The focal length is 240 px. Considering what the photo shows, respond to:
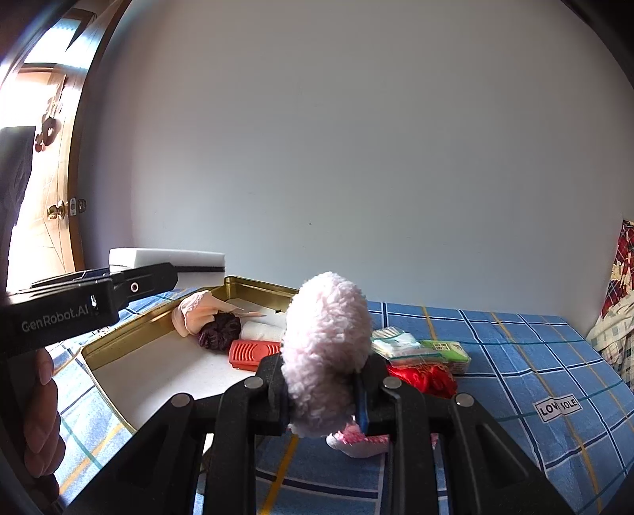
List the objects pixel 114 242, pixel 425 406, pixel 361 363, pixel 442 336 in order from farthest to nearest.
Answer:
pixel 114 242 > pixel 442 336 > pixel 361 363 > pixel 425 406

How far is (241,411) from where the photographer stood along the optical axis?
0.06m

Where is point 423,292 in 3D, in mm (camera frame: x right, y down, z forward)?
(194, 39, 425)

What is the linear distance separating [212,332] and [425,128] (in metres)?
0.45

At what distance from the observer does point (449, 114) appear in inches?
12.69

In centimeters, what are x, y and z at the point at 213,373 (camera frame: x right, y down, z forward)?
(-11.3, 11.0, 22.7)

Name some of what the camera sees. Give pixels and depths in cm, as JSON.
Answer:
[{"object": "gold tin", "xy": [119, 341], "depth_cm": 20.7}, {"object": "blue checked cloth", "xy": [515, 357], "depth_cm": 25.8}]

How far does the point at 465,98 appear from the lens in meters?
0.30

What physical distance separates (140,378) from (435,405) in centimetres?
26.6

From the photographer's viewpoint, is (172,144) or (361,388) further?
(172,144)

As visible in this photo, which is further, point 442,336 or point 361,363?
point 442,336

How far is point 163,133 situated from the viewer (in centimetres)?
43.5

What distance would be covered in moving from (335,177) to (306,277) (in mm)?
194

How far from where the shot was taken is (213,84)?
14.96 inches

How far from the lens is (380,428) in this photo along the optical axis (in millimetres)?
65

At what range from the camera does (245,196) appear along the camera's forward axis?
0.45 meters

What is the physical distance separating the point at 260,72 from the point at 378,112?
255 mm

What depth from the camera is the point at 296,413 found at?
0.08 meters
